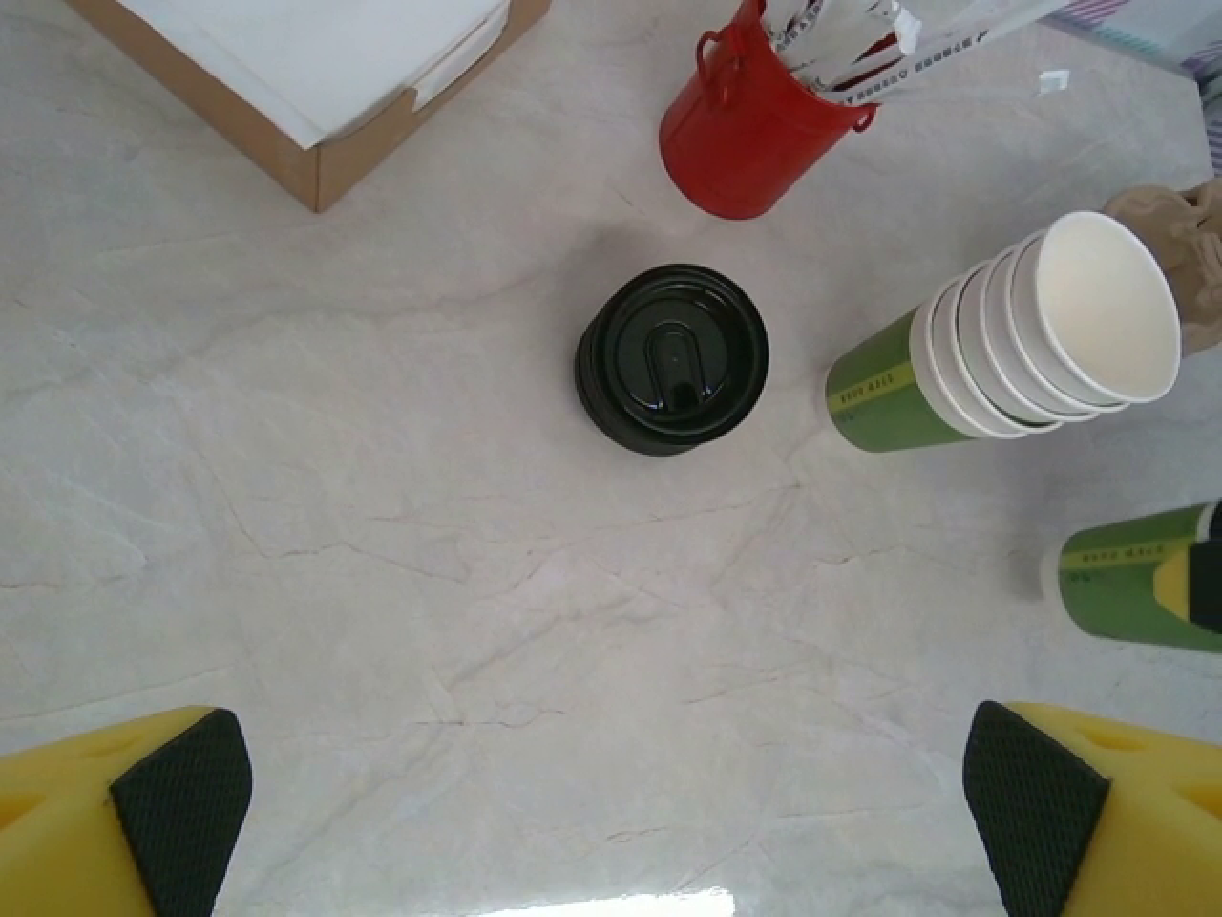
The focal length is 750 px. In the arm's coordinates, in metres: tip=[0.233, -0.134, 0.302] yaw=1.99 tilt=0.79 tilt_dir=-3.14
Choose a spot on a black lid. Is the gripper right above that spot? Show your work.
Black lid: pixel (673, 362)
Going straight down, the gripper lands at: (370, 679)
Gap right in the image: about 0.134 m
Gap up in the image: about 0.157 m
Image right, in the arm's axes = (cos(yaw), sin(yaw)) = (cos(1.99), sin(1.99)) = (-0.407, 0.913)
Image up, in the arm's axes = (-sin(yaw), cos(yaw)) = (-0.913, -0.407)
Move = gap right * image right + gap up * image up = 0.134 * (-0.407, 0.913) + 0.157 * (-0.913, -0.407) = (-0.198, 0.058) m
Goal = tip + move = (0.233, -0.134) + (-0.198, 0.058) = (0.035, -0.076) m
Distance to move = sqrt((-0.198)^2 + 0.058^2) = 0.206 m
Lined up (within 0.02 m)? 0.206 >= 0.02, so no
